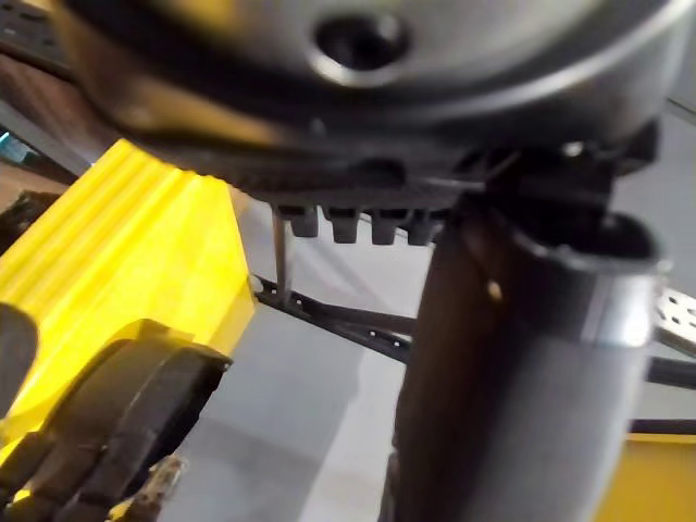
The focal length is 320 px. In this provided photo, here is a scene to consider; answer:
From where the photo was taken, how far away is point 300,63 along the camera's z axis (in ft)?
0.14

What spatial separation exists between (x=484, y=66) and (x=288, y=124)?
0.03 metres

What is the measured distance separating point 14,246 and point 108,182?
0.193 feet

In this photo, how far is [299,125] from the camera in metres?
0.05

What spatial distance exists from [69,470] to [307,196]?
0.23m

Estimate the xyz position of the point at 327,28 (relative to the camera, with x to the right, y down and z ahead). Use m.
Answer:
(-0.004, -0.031, 0.040)

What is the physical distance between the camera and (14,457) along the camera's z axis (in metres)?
0.17

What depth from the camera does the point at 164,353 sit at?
0.760 feet

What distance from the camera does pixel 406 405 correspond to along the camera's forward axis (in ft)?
0.23

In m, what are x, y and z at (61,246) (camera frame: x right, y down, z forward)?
(-0.164, -0.018, 0.176)

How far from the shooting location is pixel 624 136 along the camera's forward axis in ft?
0.16

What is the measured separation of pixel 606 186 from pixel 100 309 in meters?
0.25

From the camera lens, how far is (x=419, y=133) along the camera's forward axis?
4.5cm

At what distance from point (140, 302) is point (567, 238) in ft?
0.90

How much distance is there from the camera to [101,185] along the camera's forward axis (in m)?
0.19

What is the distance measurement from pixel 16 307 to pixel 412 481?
0.684ft

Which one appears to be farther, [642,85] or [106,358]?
[106,358]

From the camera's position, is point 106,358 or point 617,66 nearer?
point 617,66

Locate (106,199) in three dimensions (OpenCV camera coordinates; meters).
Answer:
(-0.148, -0.046, 0.187)

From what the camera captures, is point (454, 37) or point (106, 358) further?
point (106, 358)

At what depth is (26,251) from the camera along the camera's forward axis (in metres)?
0.17
